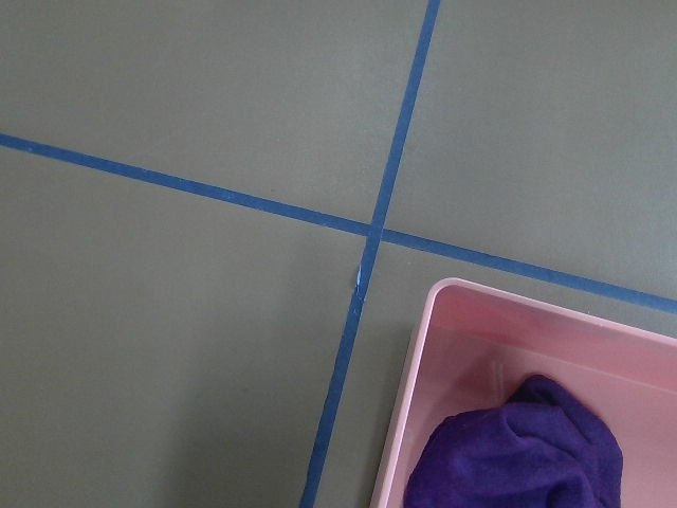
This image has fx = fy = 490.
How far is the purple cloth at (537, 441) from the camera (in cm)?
33.4
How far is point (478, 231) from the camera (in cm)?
38.5
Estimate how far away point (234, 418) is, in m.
0.344
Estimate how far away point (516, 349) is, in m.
0.358
